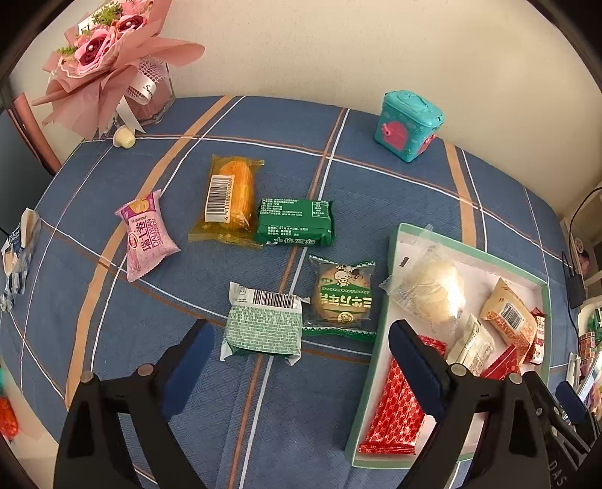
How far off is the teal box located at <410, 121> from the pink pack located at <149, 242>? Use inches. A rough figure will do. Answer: 13 in
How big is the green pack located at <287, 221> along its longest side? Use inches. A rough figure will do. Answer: 3 in
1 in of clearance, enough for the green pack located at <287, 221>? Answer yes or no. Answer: No
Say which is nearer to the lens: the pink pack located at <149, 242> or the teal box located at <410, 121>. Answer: The pink pack
